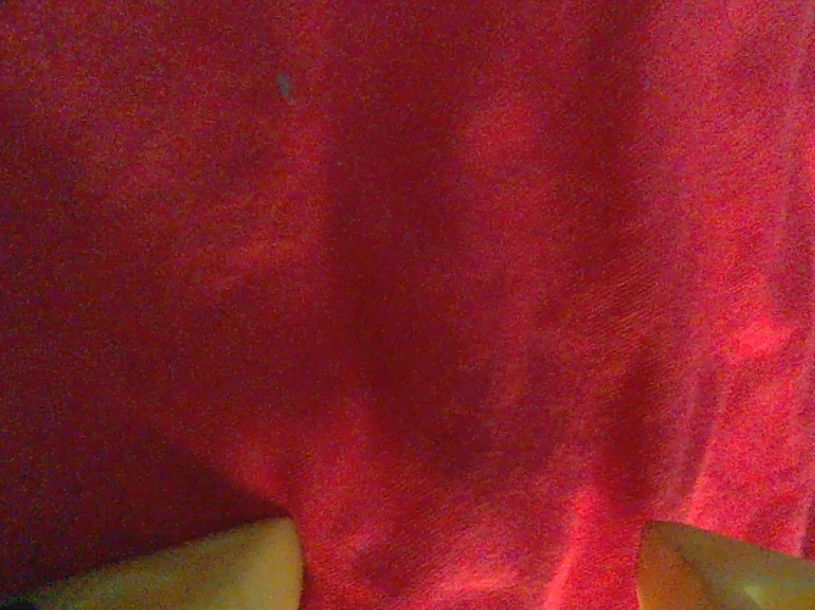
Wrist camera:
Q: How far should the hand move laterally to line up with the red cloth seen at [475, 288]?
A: right by 0.1 centimeters
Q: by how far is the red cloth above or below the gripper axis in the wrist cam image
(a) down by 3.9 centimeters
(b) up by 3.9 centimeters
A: b
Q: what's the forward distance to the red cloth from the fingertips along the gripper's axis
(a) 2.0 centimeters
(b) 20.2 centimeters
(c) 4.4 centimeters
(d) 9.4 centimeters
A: a
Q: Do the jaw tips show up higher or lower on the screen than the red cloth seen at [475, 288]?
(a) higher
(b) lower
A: b
